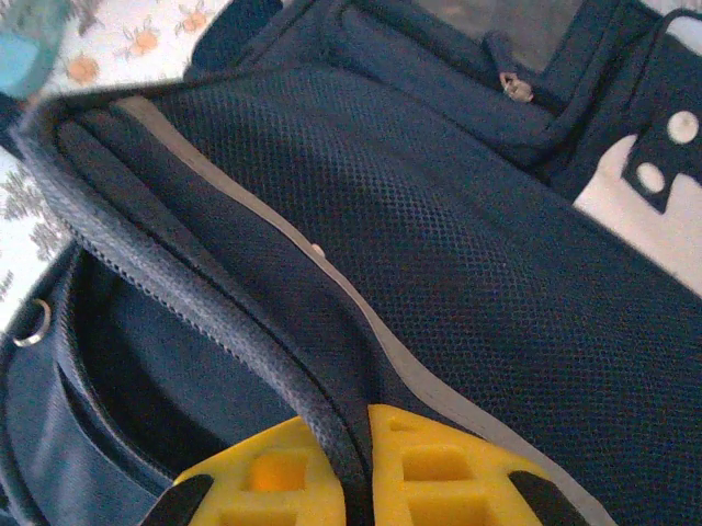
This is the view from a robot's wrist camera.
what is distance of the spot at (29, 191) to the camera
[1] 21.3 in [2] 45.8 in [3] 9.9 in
3
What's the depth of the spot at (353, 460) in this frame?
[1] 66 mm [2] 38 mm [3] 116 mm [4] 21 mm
1
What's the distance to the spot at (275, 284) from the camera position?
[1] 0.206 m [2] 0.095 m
2
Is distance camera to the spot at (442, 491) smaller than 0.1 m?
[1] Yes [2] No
1
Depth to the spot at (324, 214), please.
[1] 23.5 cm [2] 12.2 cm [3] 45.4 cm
2
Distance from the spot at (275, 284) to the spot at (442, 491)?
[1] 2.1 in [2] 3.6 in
1
